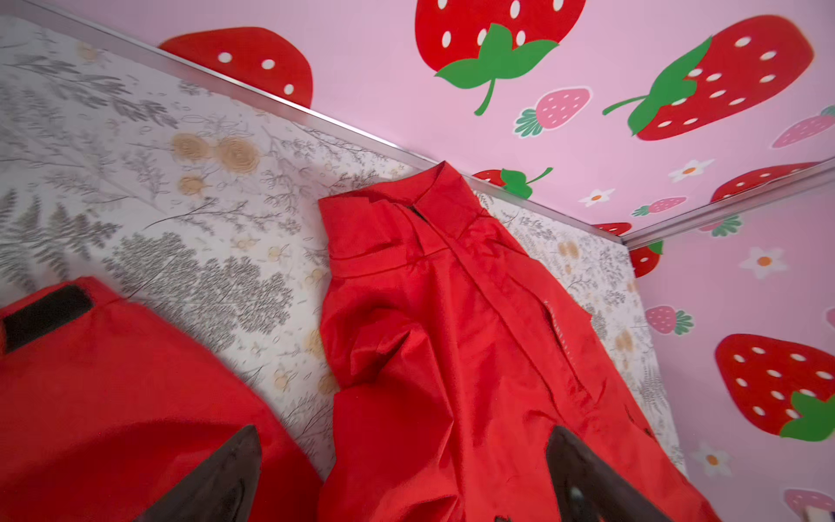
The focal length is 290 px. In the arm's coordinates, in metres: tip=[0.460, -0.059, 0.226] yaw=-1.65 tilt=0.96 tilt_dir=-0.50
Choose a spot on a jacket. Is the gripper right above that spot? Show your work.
Jacket: at (451, 338)
Where the gripper would land: (290, 404)
Gap right in the picture: about 0.135 m
Gap up in the picture: about 0.057 m
Picture right, in the arm's axes = (cos(yaw), sin(yaw)) = (cos(-1.65), sin(-1.65)) = (-0.079, -0.997)
Picture up, in the arm's axes = (-sin(yaw), cos(yaw)) = (0.997, -0.079)
Move = gap right * picture right + gap up * picture up = 0.135 * (-0.079, -0.997) + 0.057 * (0.997, -0.079) = (0.046, -0.139) m
New position = tip + move = (0.460, -0.059) + (0.046, -0.139) = (0.506, -0.198) m
Length of the move = sqrt(0.046^2 + (-0.139)^2) = 0.146 m
Lined up (within 0.02 m)? 0.146 >= 0.02, so no
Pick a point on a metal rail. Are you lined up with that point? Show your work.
Metal rail: at (316, 120)
Where the gripper would land: (290, 404)
Gap right in the picture: about -0.015 m, ignoring height (the point only appears right of the landing spot because of the viewpoint)
Gap up in the picture: about 0.300 m
Picture right, in the arm's axes = (cos(yaw), sin(yaw)) = (cos(-1.65), sin(-1.65)) = (-0.079, -0.997)
Picture up, in the arm's axes = (-sin(yaw), cos(yaw)) = (0.997, -0.079)
Move = gap right * picture right + gap up * picture up = -0.015 * (-0.079, -0.997) + 0.300 * (0.997, -0.079) = (0.300, -0.009) m
New position = tip + move = (0.460, -0.059) + (0.300, -0.009) = (0.760, -0.068) m
Length of the move = sqrt(0.300^2 + (-0.009)^2) = 0.300 m
Lined up (within 0.02 m)? 0.300 >= 0.02, so no
